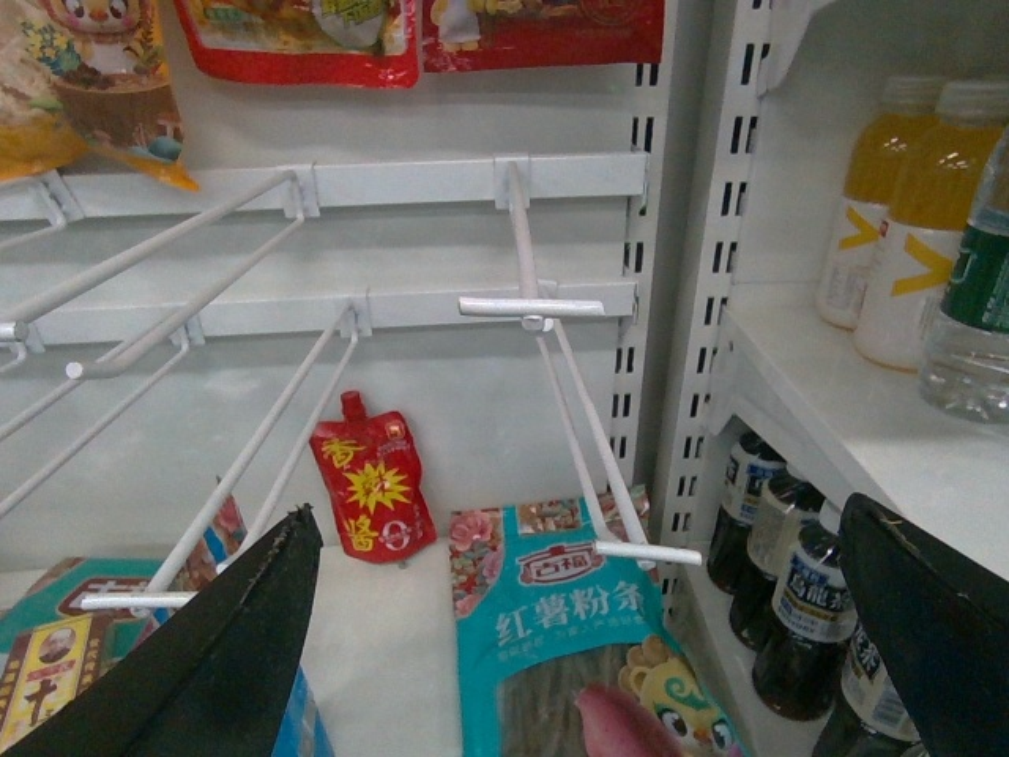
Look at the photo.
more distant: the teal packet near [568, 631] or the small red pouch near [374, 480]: The small red pouch
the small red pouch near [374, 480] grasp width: 9.0 centimetres
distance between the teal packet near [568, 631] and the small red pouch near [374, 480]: 22.5 centimetres
